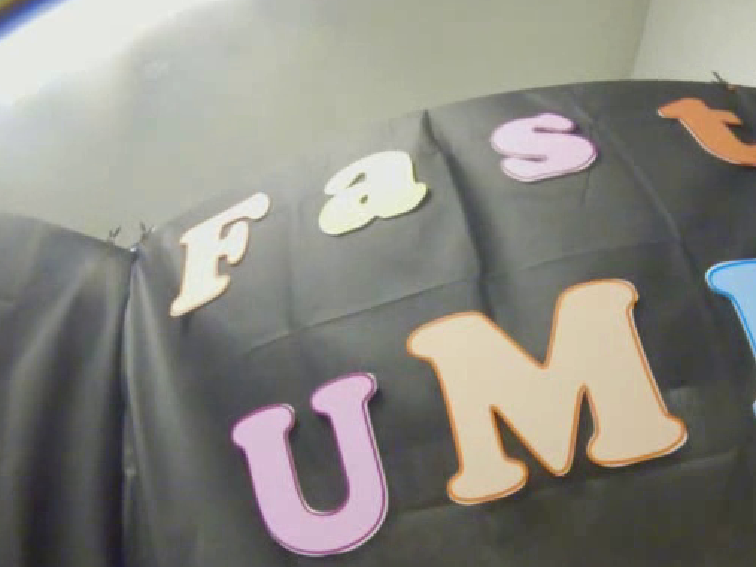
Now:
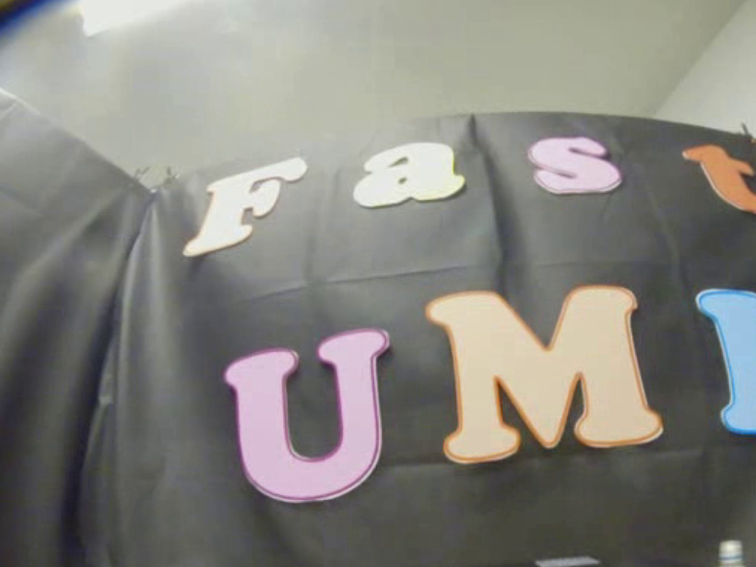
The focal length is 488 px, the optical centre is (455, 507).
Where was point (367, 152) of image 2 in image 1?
[325, 174]
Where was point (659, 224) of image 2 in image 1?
[649, 196]
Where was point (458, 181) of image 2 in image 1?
[421, 189]
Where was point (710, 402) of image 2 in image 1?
[739, 394]
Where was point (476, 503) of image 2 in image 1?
[495, 540]
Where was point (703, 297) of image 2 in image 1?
[713, 273]
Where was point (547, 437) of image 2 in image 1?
[558, 465]
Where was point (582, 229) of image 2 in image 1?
[563, 218]
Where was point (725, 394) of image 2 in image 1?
[755, 382]
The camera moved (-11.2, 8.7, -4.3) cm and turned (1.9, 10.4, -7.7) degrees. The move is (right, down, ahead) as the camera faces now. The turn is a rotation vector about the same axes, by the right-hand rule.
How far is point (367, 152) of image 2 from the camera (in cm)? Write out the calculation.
Match in image 1: (325, 174)
Lens distortion: too large to triangulate
Estimated depth: about 80.5 cm
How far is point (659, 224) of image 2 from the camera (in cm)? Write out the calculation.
Match in image 1: (649, 196)
Lens distortion: too large to triangulate
Estimated depth: about 73.7 cm
